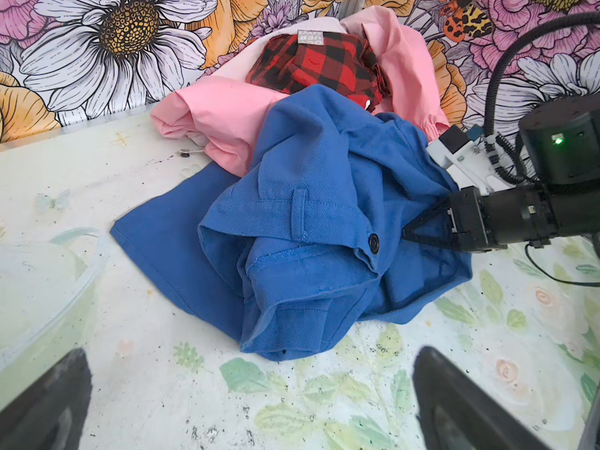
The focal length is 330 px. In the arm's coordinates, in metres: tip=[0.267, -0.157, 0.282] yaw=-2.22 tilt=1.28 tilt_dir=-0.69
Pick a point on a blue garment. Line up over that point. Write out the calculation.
Blue garment: pixel (303, 213)
Going straight down, the gripper lands: below the image
Gap right in the image ≈ 0.073 m
Gap up in the image ≈ 0.187 m
Image right, in the arm's axes = (cos(yaw), sin(yaw)) = (cos(-2.22), sin(-2.22)) = (-0.605, -0.797)
Image up, in the arm's axes = (-sin(yaw), cos(yaw)) = (0.797, -0.605)
Move = gap right × image right + gap up × image up = 0.073 × (-0.605, -0.797) + 0.187 × (0.797, -0.605) = (0.105, -0.171) m
Goal = tip + move = (0.267, -0.157) + (0.105, -0.171) = (0.372, -0.328) m
Distance to move = √(0.105² + (-0.171)²) = 0.201 m
Already lined up (within 0.02 m)? 0.201 ≥ 0.02, so no
